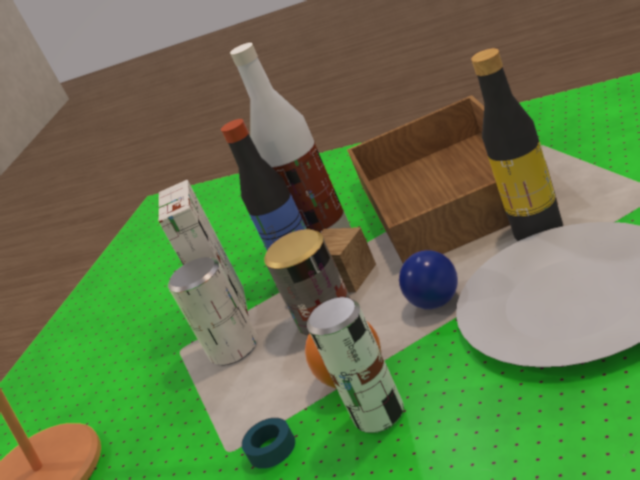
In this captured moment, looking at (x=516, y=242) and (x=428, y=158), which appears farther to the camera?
(x=428, y=158)

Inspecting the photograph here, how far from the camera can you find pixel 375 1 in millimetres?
4841

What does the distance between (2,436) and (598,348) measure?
75.0cm

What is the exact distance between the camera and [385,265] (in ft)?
3.524

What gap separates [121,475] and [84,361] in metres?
0.286

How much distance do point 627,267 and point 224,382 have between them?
0.472 m

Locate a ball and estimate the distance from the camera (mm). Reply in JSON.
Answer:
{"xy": [428, 280], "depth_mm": 914}

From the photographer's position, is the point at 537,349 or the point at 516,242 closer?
the point at 537,349

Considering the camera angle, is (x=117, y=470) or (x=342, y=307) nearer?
(x=342, y=307)

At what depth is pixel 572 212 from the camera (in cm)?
101.2

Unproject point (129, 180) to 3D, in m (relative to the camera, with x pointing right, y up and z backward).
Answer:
(-0.872, 0.273, -3.830)

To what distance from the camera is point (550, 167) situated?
112.4cm

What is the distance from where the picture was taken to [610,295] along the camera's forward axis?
85.1 cm

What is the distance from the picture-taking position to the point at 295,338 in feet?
3.320

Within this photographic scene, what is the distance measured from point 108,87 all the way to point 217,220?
4510 mm

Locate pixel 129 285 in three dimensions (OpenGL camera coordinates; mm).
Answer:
(-300, -72, -1317)

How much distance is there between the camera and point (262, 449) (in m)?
0.833

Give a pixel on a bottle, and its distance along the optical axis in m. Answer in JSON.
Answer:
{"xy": [515, 153], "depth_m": 0.929}

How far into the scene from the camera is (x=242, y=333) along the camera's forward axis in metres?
1.007
